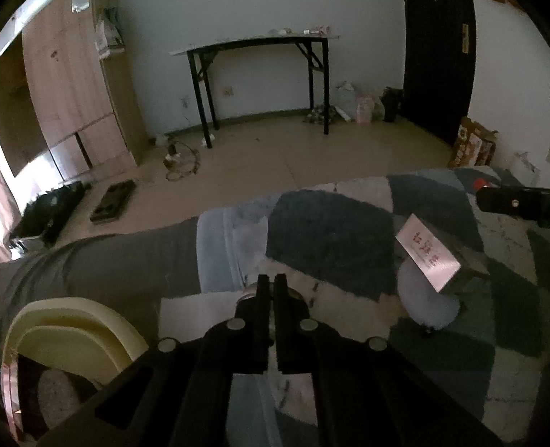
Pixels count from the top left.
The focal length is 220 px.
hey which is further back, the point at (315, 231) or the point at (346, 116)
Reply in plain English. The point at (346, 116) sits farther back.
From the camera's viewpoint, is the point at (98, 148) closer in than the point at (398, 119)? yep
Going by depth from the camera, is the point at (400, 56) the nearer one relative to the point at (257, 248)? nope
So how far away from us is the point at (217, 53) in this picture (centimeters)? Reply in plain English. Looks like 130 cm.
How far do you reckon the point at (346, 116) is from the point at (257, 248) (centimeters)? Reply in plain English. Just about 195 cm.
